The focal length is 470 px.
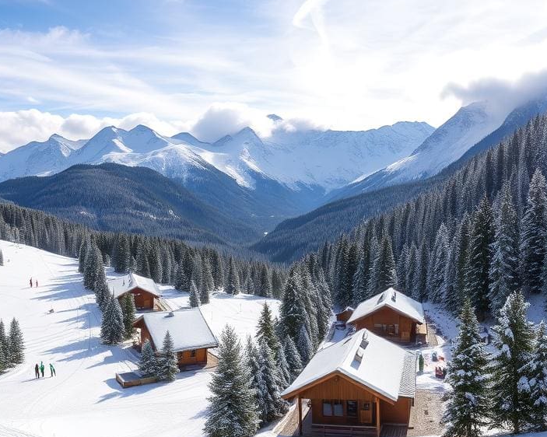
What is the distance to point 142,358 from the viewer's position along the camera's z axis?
45.9m

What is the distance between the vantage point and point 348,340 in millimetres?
35022

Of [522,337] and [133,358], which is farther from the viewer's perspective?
[133,358]

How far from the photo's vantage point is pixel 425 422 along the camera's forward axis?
96.3 feet

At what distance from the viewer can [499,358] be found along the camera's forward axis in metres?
22.6

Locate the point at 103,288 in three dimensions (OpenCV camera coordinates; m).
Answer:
(-26.79, 10.97, 73.99)

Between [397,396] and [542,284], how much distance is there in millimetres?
33668

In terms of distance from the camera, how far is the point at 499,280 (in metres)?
51.1

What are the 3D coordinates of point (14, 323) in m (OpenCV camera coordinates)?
(-29.92, 12.19, 54.55)

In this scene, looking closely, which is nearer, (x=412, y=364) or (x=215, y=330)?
(x=412, y=364)

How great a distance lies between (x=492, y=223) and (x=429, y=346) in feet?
56.9

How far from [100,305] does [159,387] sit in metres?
31.8

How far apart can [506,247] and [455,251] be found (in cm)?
1279

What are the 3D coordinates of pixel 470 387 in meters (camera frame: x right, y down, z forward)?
(9.68, 8.32, 22.88)

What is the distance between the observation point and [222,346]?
29381 mm

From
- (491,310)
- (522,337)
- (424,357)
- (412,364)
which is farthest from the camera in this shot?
(491,310)

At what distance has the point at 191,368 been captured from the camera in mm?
49197

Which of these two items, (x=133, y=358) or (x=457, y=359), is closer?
(x=457, y=359)

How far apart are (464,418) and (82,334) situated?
169ft

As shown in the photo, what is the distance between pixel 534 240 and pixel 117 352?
165 ft

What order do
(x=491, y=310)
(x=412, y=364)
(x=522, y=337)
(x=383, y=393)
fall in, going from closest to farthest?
(x=522, y=337) → (x=383, y=393) → (x=412, y=364) → (x=491, y=310)

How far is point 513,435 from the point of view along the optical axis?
2263 centimetres

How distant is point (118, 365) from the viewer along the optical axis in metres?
49.8
